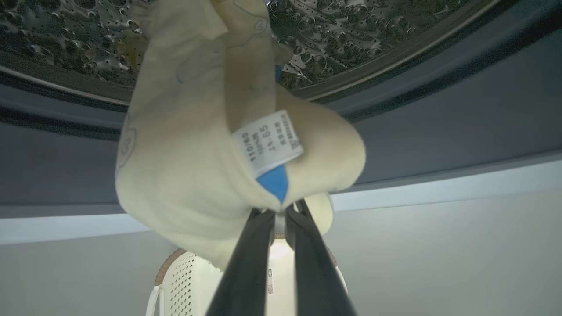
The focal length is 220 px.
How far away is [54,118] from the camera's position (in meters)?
0.16

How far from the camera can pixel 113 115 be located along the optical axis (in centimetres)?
19.0

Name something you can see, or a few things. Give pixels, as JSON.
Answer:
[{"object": "clothes", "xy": [185, 175]}, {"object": "drum", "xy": [373, 35]}]
